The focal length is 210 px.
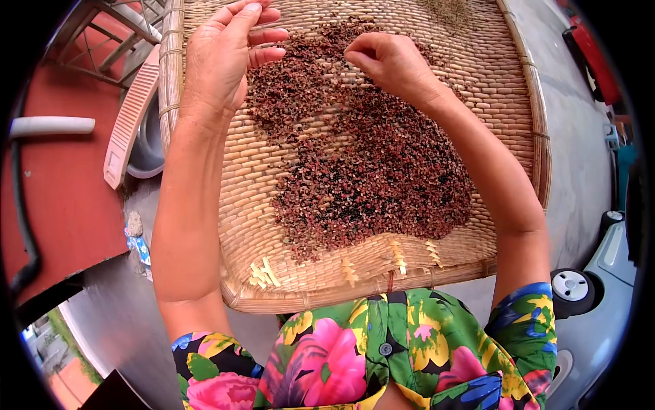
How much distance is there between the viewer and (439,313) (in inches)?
7.94

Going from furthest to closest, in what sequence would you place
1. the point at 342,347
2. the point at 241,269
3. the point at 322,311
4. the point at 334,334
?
the point at 241,269 > the point at 322,311 > the point at 334,334 > the point at 342,347

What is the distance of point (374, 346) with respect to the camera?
194mm

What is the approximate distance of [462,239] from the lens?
1.081ft

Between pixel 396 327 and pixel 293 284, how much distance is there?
17.9 cm

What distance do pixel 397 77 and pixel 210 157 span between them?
19.1 cm

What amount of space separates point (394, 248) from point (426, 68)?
0.255 meters

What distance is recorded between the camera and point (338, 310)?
0.798 feet

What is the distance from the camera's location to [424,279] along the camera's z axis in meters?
0.266

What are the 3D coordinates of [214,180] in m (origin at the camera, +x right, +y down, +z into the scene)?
(-0.096, -0.029, 0.168)

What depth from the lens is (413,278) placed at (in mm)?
270

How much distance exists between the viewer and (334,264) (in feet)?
1.123

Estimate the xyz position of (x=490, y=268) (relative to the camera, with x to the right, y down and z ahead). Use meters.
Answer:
(0.258, 0.084, 0.238)

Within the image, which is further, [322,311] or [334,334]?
[322,311]

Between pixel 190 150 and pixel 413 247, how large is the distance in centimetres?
32.6

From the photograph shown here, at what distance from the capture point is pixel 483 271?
9.54 inches

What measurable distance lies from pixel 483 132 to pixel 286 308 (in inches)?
12.60

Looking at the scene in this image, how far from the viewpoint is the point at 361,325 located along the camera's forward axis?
0.670 feet

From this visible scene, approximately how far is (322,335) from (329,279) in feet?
0.387

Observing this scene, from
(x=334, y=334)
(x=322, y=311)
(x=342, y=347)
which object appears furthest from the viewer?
(x=322, y=311)

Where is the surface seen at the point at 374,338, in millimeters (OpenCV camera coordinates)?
(58, 138, 199)
